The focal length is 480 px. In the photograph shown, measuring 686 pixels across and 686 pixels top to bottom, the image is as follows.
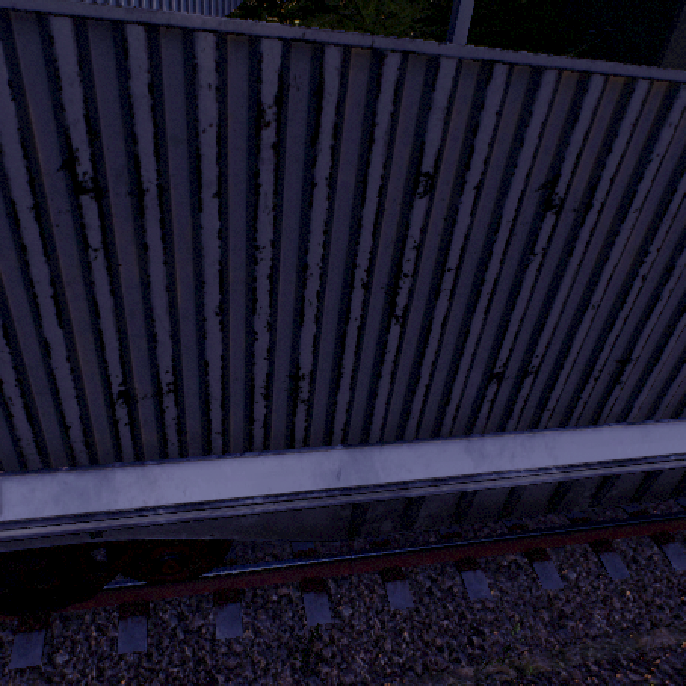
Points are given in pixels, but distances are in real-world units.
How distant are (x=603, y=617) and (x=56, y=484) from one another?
4828 millimetres

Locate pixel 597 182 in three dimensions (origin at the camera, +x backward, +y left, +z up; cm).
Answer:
(-299, -144, 91)

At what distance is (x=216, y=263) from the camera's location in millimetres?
2567

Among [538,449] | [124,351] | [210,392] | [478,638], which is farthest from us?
[478,638]

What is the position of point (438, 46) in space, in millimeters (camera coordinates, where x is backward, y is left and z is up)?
(-2396, -428, 1356)

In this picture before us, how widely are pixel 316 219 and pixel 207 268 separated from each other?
2.07 feet

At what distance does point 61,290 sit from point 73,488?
129 cm

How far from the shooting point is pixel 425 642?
401 cm

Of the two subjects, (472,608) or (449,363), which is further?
(472,608)

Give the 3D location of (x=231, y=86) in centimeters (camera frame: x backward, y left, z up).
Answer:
(-225, 51, 114)

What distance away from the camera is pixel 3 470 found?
281cm

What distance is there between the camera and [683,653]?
14.2 feet

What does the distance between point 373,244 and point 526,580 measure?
378cm

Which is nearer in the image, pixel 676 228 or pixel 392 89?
pixel 392 89

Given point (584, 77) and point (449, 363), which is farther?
point (449, 363)

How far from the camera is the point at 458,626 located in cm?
418

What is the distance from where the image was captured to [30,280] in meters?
2.33

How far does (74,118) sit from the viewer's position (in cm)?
210

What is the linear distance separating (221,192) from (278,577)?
337cm

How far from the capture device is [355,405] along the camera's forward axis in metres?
3.33

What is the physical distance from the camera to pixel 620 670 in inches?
161

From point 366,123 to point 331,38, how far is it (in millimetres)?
387

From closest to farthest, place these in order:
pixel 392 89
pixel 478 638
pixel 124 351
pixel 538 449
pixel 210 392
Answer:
pixel 392 89, pixel 124 351, pixel 210 392, pixel 538 449, pixel 478 638
